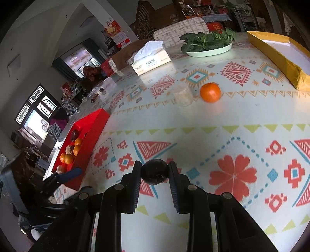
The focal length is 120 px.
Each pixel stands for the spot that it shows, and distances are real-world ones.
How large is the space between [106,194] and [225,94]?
8.15 inches

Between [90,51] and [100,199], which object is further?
[90,51]

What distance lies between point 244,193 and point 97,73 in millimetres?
4013

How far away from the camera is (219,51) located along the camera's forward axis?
234mm

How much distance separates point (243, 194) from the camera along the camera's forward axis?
0.264ft

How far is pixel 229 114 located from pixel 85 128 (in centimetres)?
44.2

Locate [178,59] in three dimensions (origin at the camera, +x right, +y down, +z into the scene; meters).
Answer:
(0.087, -0.254, 0.342)

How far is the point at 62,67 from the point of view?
11.445ft

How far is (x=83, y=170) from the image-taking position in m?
0.24

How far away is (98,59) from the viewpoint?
15.698ft

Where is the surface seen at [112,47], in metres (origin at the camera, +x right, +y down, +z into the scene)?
(-1.007, -2.120, 2.230)

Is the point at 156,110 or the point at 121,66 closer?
the point at 156,110

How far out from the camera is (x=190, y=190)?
0.237 feet

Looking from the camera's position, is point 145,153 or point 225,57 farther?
point 225,57

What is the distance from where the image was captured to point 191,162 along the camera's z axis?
0.13 metres

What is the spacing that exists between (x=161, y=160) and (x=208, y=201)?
0.06 meters

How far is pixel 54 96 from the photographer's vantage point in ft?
11.44
